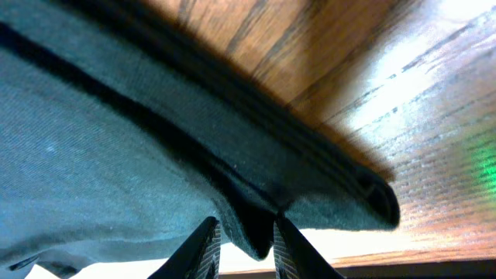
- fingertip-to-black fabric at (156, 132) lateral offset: Left: 2.5 centimeters.
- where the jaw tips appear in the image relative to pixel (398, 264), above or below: Above.
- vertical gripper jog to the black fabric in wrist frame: Up: 4.3 centimeters.
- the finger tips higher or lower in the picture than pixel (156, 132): Lower.
